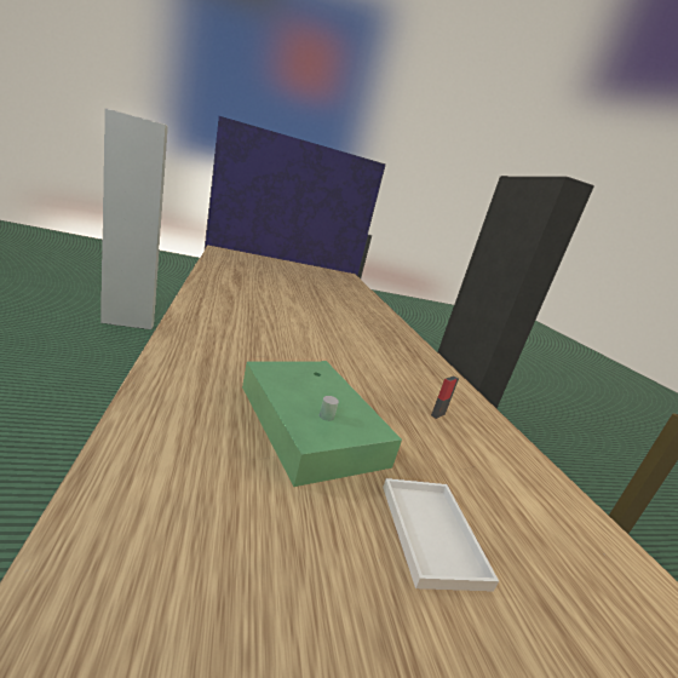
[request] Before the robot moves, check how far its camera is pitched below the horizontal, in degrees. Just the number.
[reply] 20
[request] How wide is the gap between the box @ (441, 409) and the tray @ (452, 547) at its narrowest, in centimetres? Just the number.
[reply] 17.0
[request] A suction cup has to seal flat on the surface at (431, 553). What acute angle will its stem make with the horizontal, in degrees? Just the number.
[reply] 90
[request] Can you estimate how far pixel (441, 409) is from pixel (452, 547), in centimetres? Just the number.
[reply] 25.4
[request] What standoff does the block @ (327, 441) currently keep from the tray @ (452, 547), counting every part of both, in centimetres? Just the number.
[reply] 2.5
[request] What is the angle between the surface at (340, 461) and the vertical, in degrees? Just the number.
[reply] 0
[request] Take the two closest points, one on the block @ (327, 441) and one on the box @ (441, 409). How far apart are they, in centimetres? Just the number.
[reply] 14.3
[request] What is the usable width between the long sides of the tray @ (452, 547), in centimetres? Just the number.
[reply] 6.8
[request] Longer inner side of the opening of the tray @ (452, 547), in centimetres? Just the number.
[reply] 10.9
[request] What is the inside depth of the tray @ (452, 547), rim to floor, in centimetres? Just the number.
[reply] 0.9
